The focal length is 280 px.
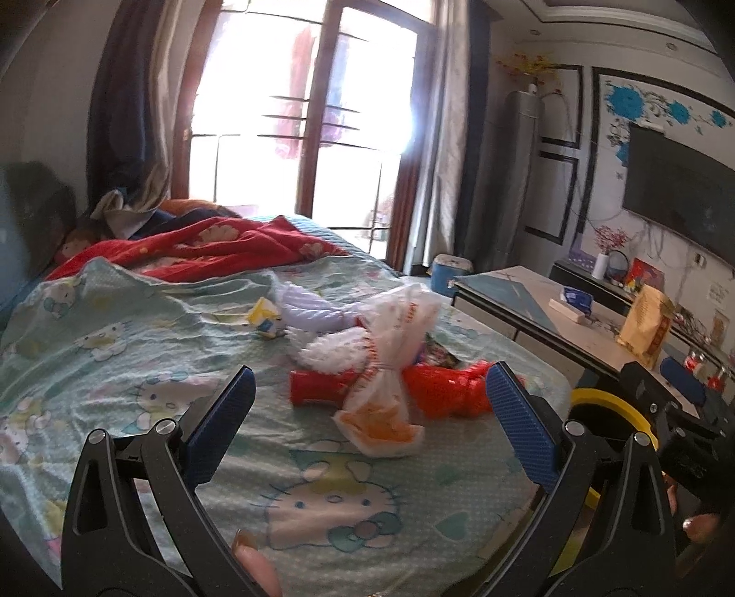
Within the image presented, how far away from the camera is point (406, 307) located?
277 millimetres

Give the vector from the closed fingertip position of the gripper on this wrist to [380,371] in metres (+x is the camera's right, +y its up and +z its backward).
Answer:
(0.011, -0.032, -0.105)

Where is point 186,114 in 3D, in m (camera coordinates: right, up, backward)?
(-0.994, 0.981, -1.083)

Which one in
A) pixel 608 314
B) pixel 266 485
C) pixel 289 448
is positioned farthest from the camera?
pixel 608 314

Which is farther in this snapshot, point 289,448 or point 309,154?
point 309,154

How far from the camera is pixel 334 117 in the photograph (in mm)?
1634

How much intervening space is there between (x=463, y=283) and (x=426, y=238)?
1166 mm

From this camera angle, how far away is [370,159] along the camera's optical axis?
1.922m

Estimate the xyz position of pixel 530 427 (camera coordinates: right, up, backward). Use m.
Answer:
(0.050, -0.042, -0.070)

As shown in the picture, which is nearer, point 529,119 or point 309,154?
point 309,154

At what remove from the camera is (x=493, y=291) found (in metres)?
1.045

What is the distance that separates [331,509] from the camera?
162 mm

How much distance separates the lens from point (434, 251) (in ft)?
7.153

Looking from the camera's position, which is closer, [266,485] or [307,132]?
[266,485]

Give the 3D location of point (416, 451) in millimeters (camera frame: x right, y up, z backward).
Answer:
(44, -140, -220)

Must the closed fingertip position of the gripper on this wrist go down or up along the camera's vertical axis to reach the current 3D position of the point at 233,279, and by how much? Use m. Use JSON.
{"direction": "up", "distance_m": 0.058}

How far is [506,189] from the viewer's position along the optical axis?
2.108m

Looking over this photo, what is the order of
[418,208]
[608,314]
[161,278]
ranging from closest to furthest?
[161,278]
[608,314]
[418,208]

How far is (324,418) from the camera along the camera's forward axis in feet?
0.811

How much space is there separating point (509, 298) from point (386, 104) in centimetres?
167.8

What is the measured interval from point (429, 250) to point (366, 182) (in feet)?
2.339

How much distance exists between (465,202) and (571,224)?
102.5 cm

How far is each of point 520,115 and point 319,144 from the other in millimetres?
1699

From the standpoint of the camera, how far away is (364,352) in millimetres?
237

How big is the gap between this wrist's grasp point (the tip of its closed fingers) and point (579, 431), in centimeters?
9.6

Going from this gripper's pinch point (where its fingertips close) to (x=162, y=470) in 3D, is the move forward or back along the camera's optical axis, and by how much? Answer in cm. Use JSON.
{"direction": "back", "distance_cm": 8.7}

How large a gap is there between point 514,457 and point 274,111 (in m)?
1.886
